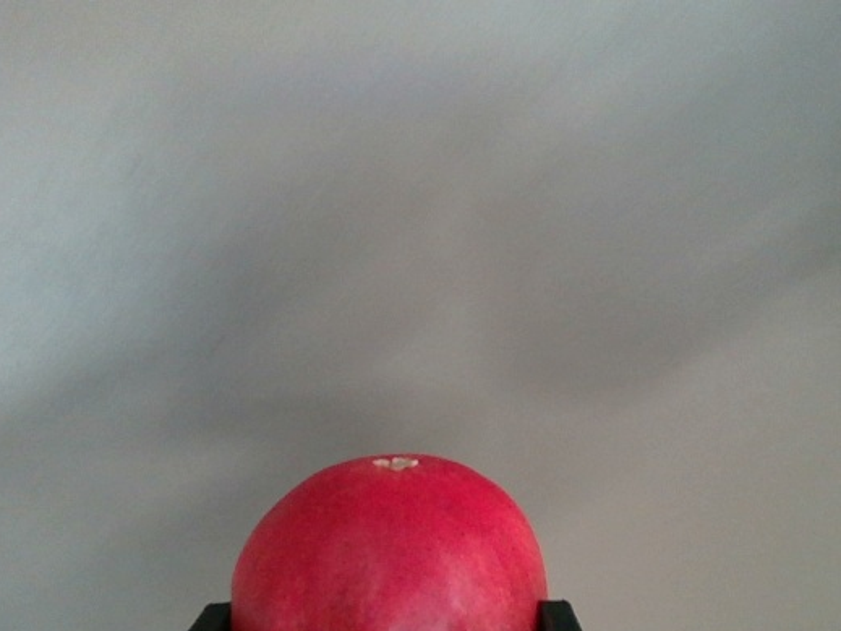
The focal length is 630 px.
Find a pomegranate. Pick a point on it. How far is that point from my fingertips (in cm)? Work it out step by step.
Where the fingertips would meet: pixel (388, 620), depth ≈ 16.4 cm
Pomegranate: pixel (388, 584), depth ≈ 12.1 cm
Ahead = object depth − fingertip depth = 12.1 − 16.4 = -4.3 cm
Right of the fingertips ≈ 0.3 cm
Down from the fingertips ≈ -2.2 cm
Distance = √(ahead² + right² + down²) = √((-4.3)² + 0.3² + (-2.2)²) = 4.8 cm
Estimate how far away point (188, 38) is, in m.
0.202
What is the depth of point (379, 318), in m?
0.249
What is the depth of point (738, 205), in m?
0.225
